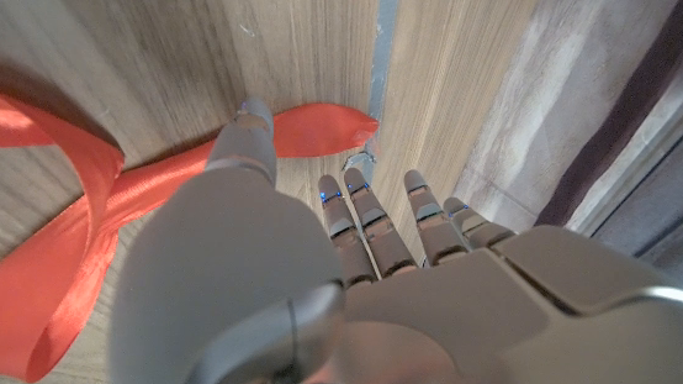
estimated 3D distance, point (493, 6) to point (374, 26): 172 mm
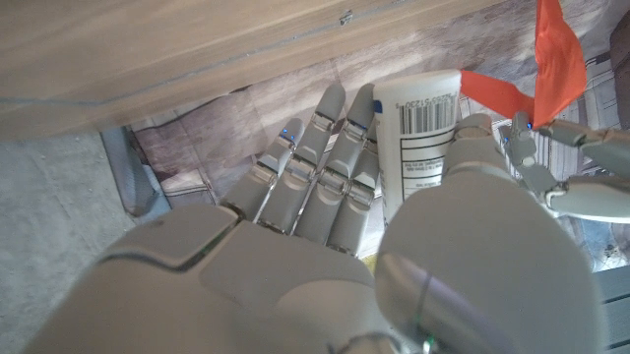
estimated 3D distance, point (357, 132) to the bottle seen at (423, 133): 34 mm
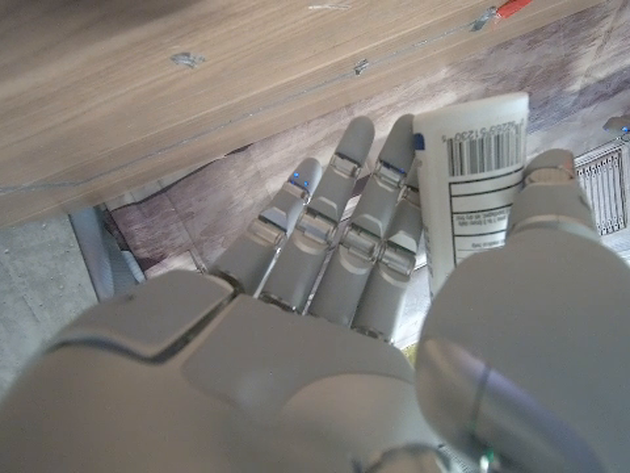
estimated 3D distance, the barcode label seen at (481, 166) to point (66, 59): 208 mm
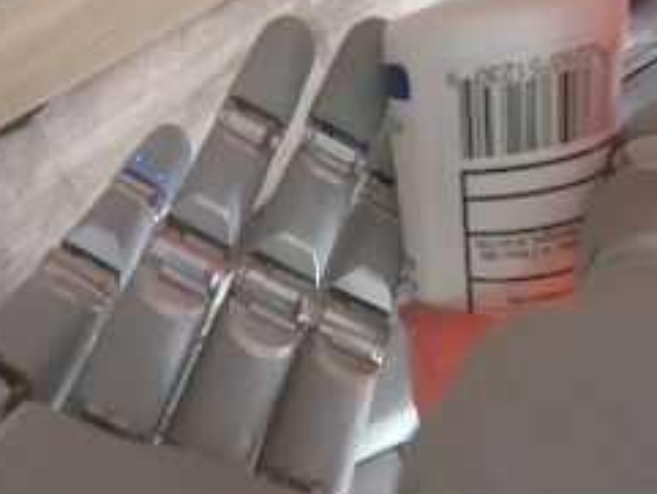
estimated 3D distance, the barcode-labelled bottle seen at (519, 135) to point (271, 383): 54 mm
